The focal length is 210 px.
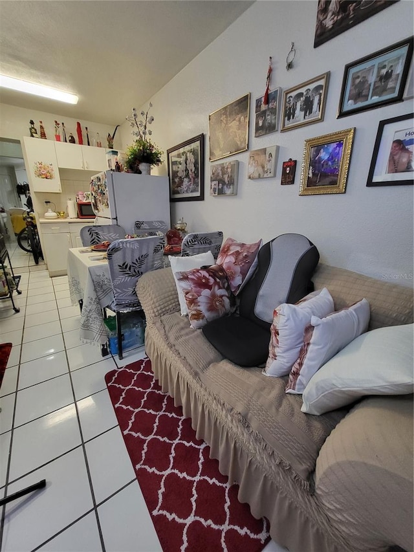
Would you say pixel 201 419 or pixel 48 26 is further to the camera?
pixel 48 26

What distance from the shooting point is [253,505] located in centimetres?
80

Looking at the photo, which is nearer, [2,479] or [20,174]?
[2,479]

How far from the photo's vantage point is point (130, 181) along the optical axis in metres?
2.50

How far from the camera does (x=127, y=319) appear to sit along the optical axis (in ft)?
6.16

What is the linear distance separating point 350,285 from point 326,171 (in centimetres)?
73

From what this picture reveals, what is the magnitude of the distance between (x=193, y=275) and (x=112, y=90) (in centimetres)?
298

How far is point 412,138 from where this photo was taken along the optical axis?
102cm

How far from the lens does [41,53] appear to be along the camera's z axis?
2104 mm

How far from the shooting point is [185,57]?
2.18 metres

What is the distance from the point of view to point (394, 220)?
1125 millimetres

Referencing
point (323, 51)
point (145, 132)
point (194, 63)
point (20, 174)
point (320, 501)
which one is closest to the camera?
point (320, 501)

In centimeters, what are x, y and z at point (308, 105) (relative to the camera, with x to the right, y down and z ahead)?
(65, -110, 137)

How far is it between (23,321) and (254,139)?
285cm

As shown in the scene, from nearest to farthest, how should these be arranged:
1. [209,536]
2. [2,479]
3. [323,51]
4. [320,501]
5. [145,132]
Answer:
[320,501] < [209,536] < [2,479] < [323,51] < [145,132]

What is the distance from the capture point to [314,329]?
0.83 m

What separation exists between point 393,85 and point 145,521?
7.37 ft

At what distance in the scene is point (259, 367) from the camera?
1.08 meters

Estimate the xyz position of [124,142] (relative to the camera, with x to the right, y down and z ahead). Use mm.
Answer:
(-1560, -2521, 4031)

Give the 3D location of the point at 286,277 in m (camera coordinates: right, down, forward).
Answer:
(0.50, 0.01, 1.34)

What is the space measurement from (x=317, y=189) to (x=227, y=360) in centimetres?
121

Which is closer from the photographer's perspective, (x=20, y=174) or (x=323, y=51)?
(x=323, y=51)

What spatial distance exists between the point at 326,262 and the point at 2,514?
2.06m
